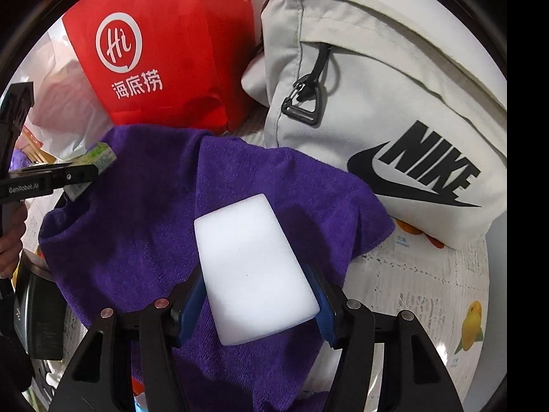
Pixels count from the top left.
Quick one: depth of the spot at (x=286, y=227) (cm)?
Around 14.7 centimeters
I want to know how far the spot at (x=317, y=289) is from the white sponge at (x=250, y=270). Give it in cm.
Around 3.4 centimeters
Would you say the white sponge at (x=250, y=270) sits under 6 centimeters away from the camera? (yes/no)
No
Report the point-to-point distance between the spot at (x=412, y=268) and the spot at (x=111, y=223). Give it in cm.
Around 31.4 centimeters
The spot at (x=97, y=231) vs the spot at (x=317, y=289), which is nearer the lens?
The spot at (x=317, y=289)
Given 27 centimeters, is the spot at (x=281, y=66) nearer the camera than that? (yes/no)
Yes
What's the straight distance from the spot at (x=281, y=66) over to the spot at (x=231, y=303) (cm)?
Around 17.2 centimeters
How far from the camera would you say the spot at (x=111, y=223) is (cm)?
Around 17.3 centimeters
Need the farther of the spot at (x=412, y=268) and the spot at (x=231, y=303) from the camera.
The spot at (x=412, y=268)
